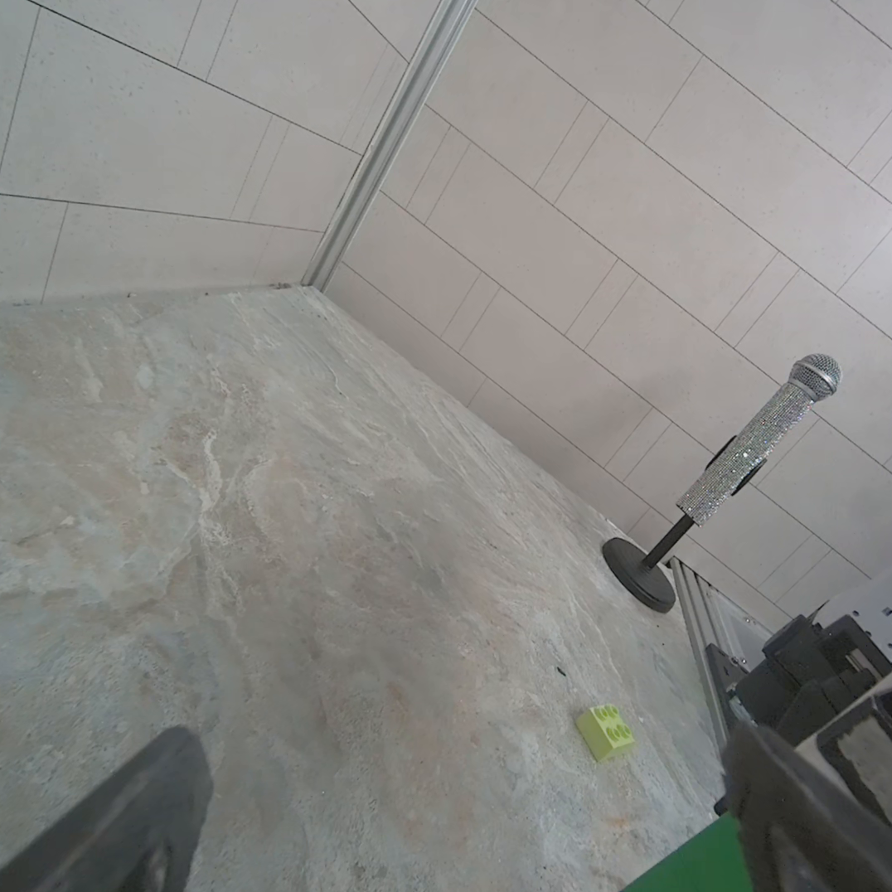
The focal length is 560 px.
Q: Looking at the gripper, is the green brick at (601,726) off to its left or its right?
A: right
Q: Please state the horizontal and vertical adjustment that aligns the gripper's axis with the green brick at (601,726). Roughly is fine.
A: 4 inches to the right; 12 inches down
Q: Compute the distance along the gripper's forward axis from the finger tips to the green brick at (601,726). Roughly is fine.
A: 9 inches
